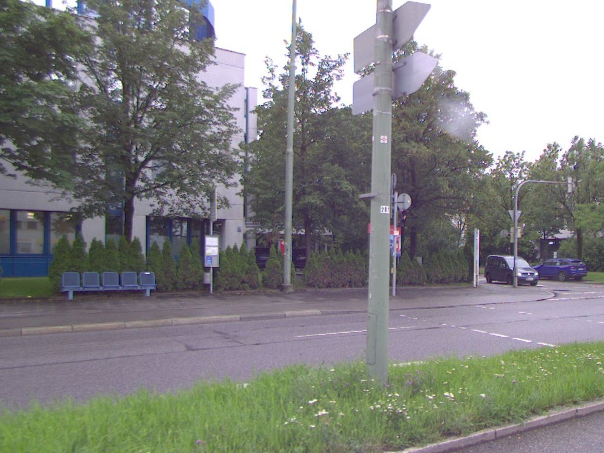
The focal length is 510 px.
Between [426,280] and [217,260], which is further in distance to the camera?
[426,280]

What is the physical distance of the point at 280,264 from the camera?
63.9 feet

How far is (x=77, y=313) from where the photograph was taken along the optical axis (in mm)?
13090

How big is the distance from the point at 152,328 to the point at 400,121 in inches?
338

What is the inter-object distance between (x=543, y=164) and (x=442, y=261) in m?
23.7

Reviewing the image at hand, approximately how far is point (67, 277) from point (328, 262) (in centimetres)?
916

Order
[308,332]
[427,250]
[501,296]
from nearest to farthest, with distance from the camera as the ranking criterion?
[308,332]
[501,296]
[427,250]

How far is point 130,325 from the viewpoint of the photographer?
1172 cm

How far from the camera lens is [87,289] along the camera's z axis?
16.6 metres

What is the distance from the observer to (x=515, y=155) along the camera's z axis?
45017 millimetres

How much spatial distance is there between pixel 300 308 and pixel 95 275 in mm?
6752

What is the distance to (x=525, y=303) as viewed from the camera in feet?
52.4

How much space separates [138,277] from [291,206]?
6.61 meters

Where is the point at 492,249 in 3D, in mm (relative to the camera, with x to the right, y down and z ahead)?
(24413, 2843, 62557)

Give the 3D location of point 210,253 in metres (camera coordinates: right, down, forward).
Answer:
(-3.15, 0.93, 18.16)

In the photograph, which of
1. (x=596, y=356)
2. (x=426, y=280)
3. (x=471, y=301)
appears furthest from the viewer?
(x=426, y=280)

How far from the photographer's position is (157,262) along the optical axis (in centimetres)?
1735

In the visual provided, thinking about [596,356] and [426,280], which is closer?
[596,356]

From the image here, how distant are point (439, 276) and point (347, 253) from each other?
5396 millimetres

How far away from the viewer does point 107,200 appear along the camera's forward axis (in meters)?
18.1

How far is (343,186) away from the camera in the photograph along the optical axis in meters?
19.7

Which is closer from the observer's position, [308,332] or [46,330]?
[308,332]

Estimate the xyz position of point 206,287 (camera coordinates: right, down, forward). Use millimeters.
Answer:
(-3317, 2074, 18185)
